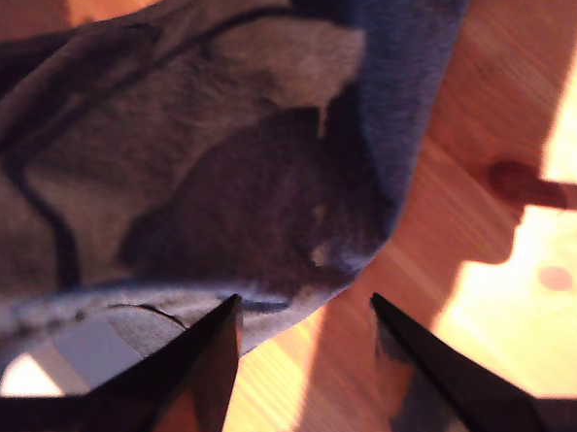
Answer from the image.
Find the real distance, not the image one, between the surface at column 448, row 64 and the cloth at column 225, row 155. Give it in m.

0.113 m.

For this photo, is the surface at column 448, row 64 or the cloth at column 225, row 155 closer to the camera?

The surface at column 448, row 64.

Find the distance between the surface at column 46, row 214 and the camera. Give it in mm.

266 mm.

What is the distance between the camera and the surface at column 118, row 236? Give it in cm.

25.6 cm.

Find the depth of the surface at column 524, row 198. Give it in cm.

18.8 cm.

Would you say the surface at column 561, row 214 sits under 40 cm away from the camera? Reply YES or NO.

YES.

